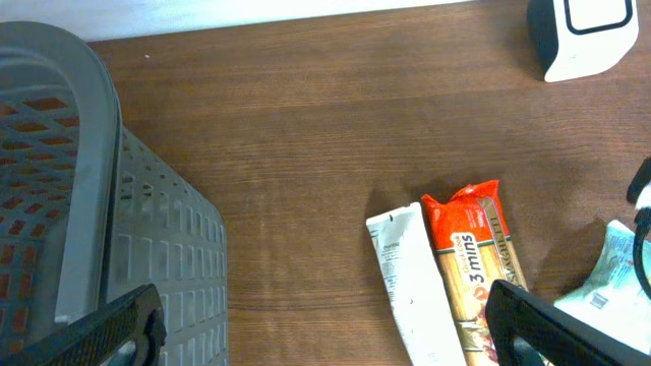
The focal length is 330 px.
**Question:** Where is the grey slotted basket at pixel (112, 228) left-right relative to the gripper fingers, and how far? No need to be exact.
**Answer:** 10 centimetres to the left

**Question:** Give the along-axis distance from the fingertip plane to the grey slotted basket. No need to be exact.
**Answer:** around 5 centimetres

